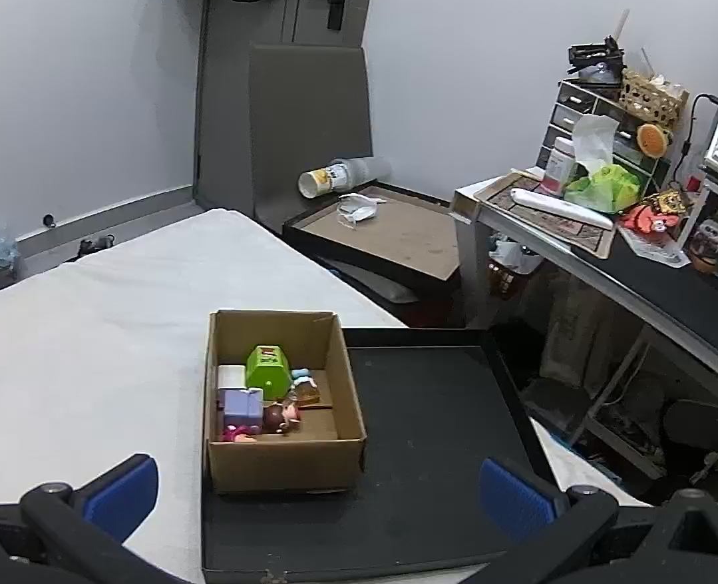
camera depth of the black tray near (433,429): 590mm
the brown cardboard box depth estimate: 440mm
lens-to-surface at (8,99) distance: 1161mm
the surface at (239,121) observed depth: 1614mm
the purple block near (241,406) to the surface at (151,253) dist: 421mm
